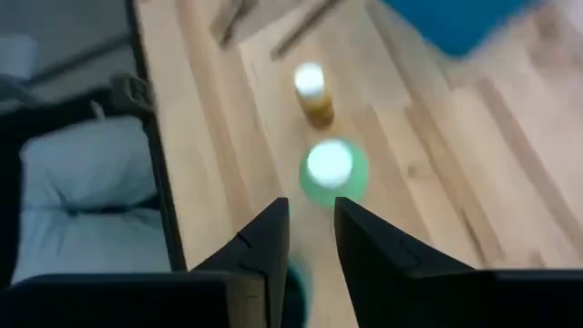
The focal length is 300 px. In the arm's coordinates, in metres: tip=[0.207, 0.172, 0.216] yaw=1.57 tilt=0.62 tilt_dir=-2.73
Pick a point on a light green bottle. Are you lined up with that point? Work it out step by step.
Light green bottle: at (332, 173)
Going straight down, the gripper lands at: (356, 219)
Error right in the picture ≈ -0.004 m
Error up in the picture ≈ 0.025 m
Picture right, in the arm's axes = (cos(yaw), sin(yaw)) = (cos(1.57), sin(1.57)) = (0.001, 1.000)
Picture up, in the arm's axes = (-sin(yaw), cos(yaw)) = (-1.000, 0.001)
Move = error right · picture right + error up · picture up = -0.004 · (0.001, 1.000) + 0.025 · (-1.000, 0.001) = (-0.025, -0.004) m
New position = tip + move = (0.207, 0.172) + (-0.025, -0.004) = (0.182, 0.168) m
Length of the move = √((-0.025)² + (-0.004)²) = 0.025 m
Lined up (within 0.02 m)? 0.025 ≥ 0.02, so no
